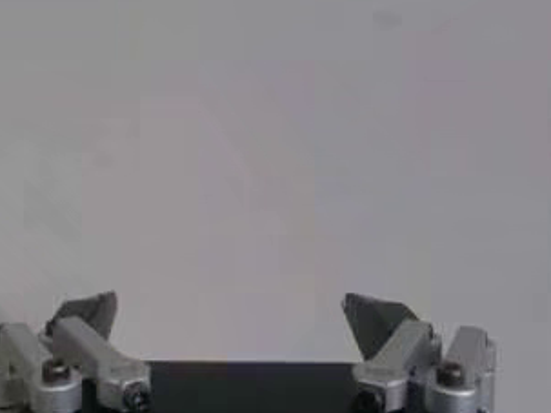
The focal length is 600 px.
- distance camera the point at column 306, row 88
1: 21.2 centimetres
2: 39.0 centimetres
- 2: 39.0 centimetres
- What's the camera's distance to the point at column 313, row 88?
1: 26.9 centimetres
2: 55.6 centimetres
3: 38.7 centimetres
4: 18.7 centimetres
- 3: 38.7 centimetres
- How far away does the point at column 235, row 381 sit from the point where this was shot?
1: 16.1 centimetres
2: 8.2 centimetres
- 1: 16.1 centimetres
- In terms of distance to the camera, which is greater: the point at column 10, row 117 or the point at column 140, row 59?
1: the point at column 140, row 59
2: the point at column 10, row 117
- 2: the point at column 10, row 117
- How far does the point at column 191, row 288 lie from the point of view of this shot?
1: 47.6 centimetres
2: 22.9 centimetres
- 1: 47.6 centimetres
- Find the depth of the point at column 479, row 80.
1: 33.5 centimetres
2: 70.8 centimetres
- 1: 33.5 centimetres
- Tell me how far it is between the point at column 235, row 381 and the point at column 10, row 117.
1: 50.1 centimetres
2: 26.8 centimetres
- 1: 50.1 centimetres
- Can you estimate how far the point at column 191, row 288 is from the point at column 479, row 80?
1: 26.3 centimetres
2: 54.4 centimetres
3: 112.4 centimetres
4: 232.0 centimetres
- 1: 26.3 centimetres
